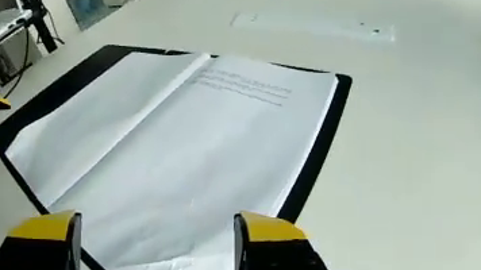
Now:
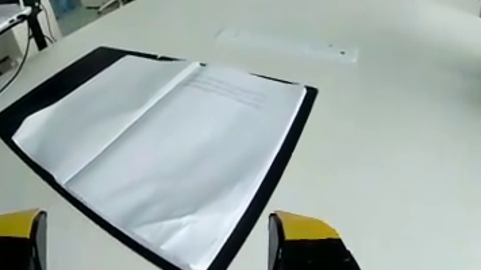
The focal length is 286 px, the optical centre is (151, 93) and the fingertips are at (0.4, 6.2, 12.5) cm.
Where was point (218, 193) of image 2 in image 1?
[222, 226]
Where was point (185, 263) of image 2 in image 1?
out of view
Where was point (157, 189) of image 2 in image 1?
[148, 220]
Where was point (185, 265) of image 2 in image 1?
out of view
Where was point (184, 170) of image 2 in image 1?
[188, 190]
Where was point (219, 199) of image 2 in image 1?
[223, 233]
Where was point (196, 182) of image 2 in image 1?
[201, 207]
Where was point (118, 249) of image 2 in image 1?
out of view
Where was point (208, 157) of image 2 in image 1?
[216, 172]
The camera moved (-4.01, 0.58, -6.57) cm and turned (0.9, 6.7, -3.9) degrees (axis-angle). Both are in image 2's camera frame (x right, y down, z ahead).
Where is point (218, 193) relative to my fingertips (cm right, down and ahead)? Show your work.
Match in image 1: (222, 226)
Lens distortion: too large to triangulate
Estimated depth ~ 25.9 cm
Right of the camera ~ 6.5 cm
Down from the camera ~ 9.7 cm
From the fingertips = (right, down, depth) - fingertips = (6.5, 9.7, 25.9) - (0.4, 6.2, 12.5) = (6.1, 3.5, 13.4) cm
If I closed now, would that point be between the fingertips? no
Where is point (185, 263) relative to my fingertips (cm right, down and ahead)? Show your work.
Match in image 1: out of view, so can't triangulate
Estimated depth ~ 20.8 cm
Right of the camera ~ 2.8 cm
Down from the camera ~ 14.3 cm
From the fingertips = (right, down, depth) - fingertips = (2.8, 14.3, 20.8) - (0.4, 6.2, 12.5) = (2.4, 8.1, 8.3) cm
If I closed now, would that point be between the fingertips? no
